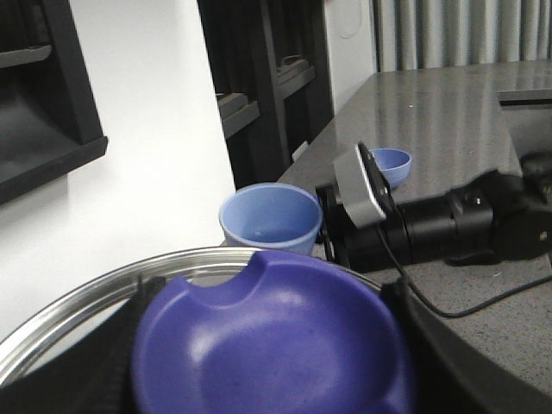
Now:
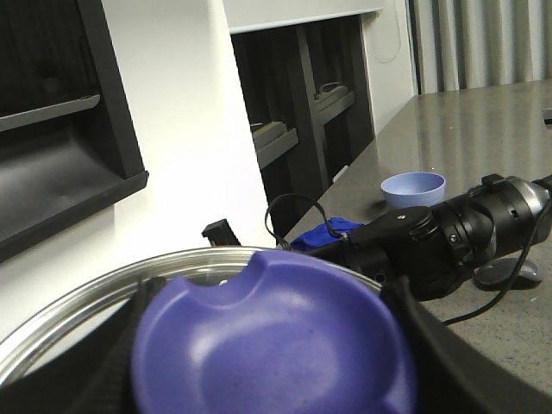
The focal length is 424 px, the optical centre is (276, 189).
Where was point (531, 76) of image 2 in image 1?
[485, 59]
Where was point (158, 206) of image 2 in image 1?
[117, 177]
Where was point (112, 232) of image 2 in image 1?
[66, 205]
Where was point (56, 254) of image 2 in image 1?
[1, 228]
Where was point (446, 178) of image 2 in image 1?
[411, 155]
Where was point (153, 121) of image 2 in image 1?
[112, 82]
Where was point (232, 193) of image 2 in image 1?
[196, 166]
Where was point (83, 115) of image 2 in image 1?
[31, 68]
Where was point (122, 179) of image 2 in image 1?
[79, 145]
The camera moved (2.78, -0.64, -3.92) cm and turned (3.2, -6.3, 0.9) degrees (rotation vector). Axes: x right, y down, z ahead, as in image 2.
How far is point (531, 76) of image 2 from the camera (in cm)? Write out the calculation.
Same point in image 1: (485, 59)
Lens distortion: small
Without the rotation = (485, 59) rotated by (-3.2, 6.3, -0.9) degrees = (540, 73)
Disparity in x = 540 - 531 = 9 px, too small to triangulate
Depth ~ 226.5 cm
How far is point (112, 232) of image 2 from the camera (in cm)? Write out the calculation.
Same point in image 1: (66, 205)
Lens distortion: small
Without the rotation = (66, 205) rotated by (-3.2, 6.3, -0.9) degrees = (121, 230)
Disparity in x = 121 - 112 = 9 px, too small to triangulate
Depth ~ 59.2 cm
